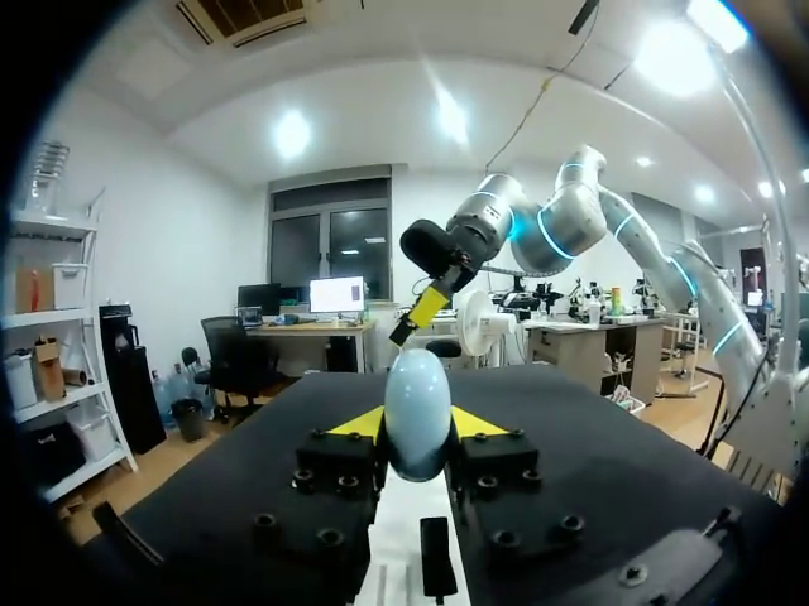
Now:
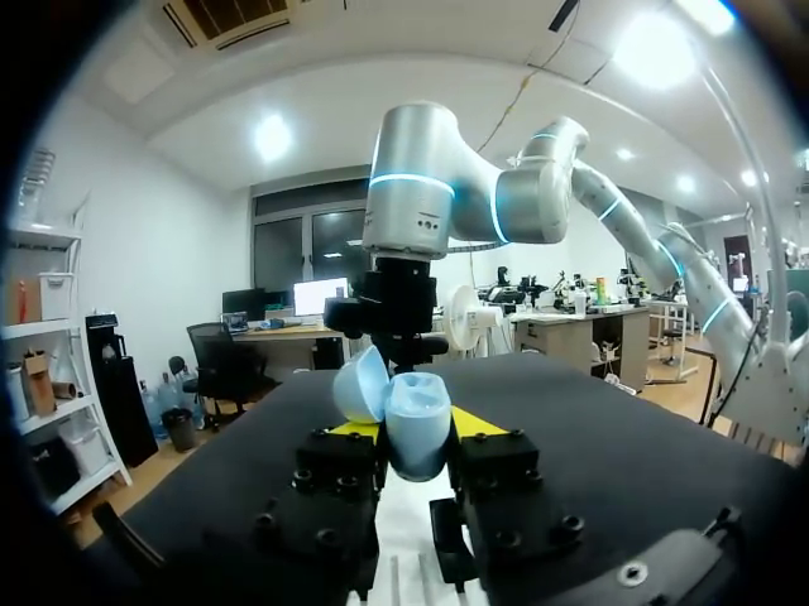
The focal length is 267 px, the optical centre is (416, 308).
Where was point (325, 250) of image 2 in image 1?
[342, 247]
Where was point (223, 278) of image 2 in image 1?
[238, 272]
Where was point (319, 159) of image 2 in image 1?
[338, 157]
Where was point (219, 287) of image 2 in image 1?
[234, 280]
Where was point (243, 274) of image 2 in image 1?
[259, 268]
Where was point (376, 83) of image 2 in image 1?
[395, 83]
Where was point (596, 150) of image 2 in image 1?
[615, 155]
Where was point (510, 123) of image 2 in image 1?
[530, 126]
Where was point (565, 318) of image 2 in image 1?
[579, 328]
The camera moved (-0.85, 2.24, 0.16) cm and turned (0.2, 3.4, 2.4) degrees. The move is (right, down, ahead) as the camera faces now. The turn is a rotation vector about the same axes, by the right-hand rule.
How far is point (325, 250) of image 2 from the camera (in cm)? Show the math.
Match in image 1: (342, 247)
Lens distortion: small
Without the rotation = (342, 247) rotated by (-0.2, -3.4, -2.4) degrees = (322, 250)
Shift in x = 322 - 325 = -3 px, too small to triangulate
Depth: about 284.0 cm
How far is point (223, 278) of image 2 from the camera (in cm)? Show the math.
Match in image 1: (238, 272)
Lens distortion: too large to triangulate
Depth: about 244.2 cm
